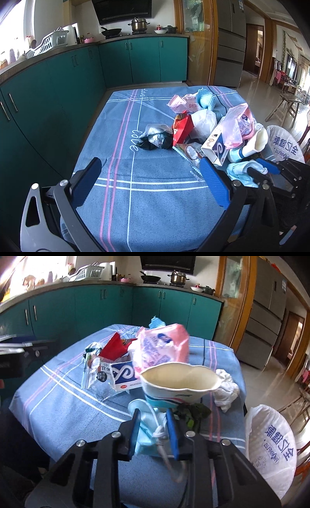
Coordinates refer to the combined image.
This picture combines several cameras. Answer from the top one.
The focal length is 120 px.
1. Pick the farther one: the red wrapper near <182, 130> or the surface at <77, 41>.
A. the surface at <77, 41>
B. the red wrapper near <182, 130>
A.
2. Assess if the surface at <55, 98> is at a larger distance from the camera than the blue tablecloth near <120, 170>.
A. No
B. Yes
B.
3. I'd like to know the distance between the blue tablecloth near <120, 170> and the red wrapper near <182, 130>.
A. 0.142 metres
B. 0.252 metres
A.
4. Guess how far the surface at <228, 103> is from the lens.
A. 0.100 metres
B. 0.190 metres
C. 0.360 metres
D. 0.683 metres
C.
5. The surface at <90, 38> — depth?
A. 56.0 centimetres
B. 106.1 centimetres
B.
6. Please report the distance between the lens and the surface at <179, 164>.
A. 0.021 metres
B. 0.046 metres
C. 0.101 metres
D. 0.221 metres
D.
